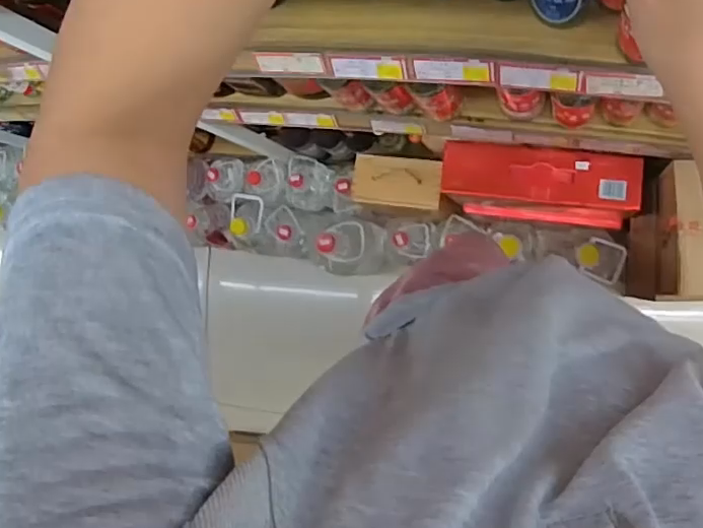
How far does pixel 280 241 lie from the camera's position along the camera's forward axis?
158.5cm

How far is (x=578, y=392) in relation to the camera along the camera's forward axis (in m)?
0.37

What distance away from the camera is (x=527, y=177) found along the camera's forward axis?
3.421ft

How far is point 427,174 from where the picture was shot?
1.28m

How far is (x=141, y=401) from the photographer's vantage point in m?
0.21
